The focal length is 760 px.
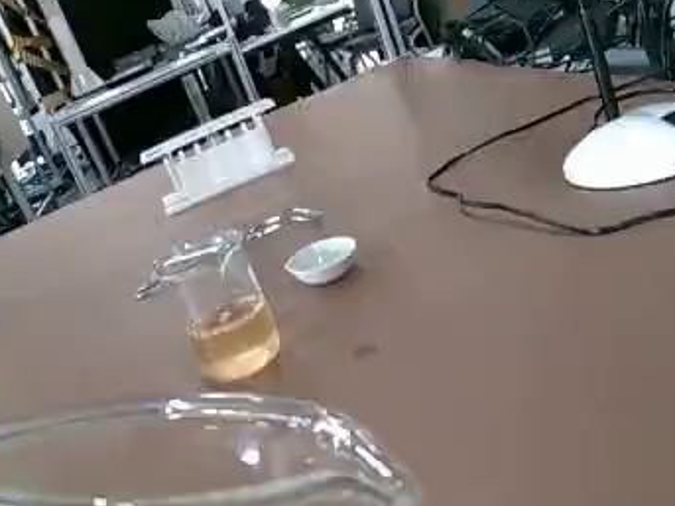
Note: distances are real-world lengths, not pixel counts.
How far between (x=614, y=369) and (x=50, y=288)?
0.837 metres

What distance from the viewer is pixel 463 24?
58.77 inches

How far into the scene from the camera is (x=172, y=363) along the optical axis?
664 millimetres

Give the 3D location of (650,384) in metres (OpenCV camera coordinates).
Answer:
(0.166, 0.072, 0.427)

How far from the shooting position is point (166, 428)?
14.5cm

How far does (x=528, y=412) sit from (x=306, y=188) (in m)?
0.646

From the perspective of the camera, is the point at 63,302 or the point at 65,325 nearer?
the point at 65,325

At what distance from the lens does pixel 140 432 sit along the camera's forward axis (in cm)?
14.3

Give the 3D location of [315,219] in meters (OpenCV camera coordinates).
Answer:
(-0.027, -0.038, 0.907)

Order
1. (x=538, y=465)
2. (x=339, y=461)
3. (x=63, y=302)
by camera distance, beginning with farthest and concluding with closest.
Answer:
(x=63, y=302), (x=538, y=465), (x=339, y=461)

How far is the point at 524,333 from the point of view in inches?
20.31

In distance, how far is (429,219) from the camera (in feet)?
2.545

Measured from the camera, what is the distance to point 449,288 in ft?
2.019

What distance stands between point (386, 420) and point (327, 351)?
0.406 feet

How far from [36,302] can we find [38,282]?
0.372 feet

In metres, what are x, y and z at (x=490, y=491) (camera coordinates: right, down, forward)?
(0.077, 0.120, 0.386)

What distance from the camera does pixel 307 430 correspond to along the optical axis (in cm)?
14.1

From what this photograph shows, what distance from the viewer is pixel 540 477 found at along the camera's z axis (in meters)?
0.385

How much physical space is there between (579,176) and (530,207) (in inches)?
2.01

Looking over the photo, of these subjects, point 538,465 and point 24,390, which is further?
point 24,390

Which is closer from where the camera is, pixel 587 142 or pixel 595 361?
pixel 595 361

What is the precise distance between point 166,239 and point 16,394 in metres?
0.394

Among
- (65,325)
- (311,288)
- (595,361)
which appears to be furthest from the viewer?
(65,325)
